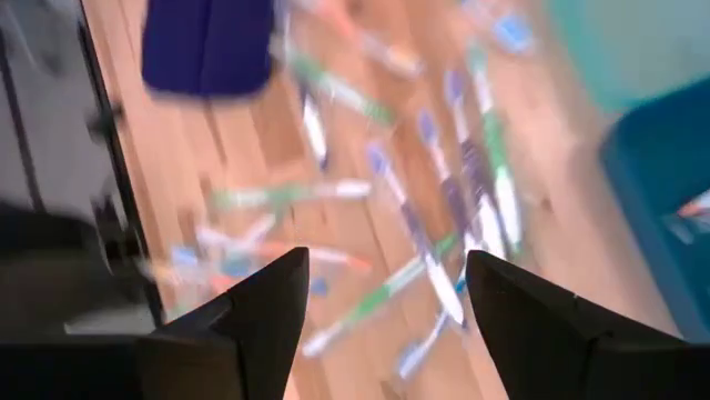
Along the camera's viewing axis, the toothbrush at (445,290) is 31.3 cm out.
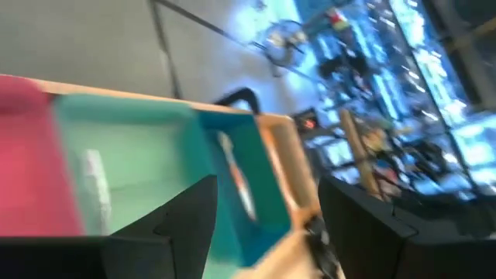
Along the camera's viewing axis, the toothbrush at (226,143) is 52.2 cm out.
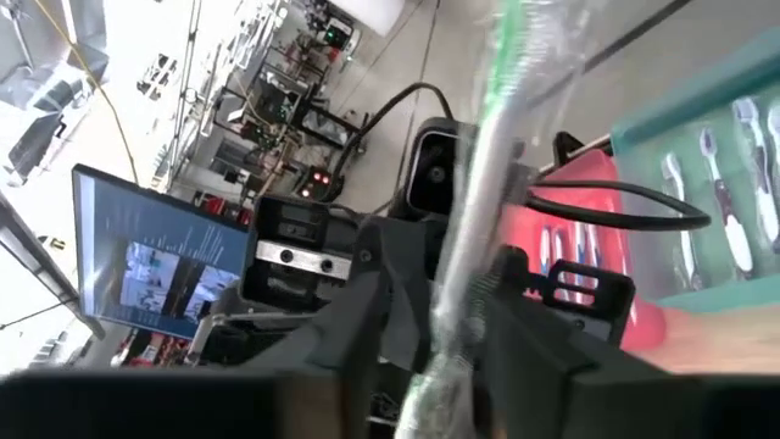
Along the camera's viewing axis, the toothbrush at (735,231) is 39.8 cm out.
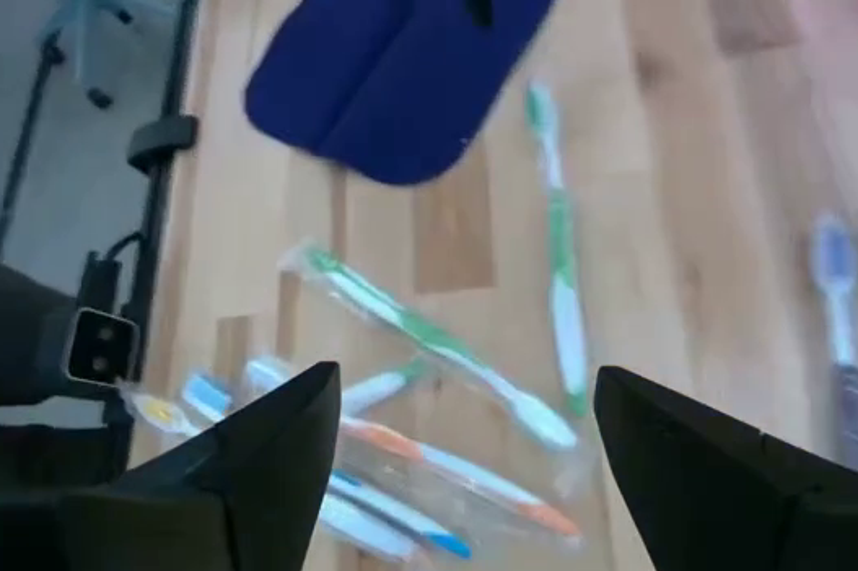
Along the camera's viewing axis, the whitish toothbrush at (538,417) is 24.5 cm out.
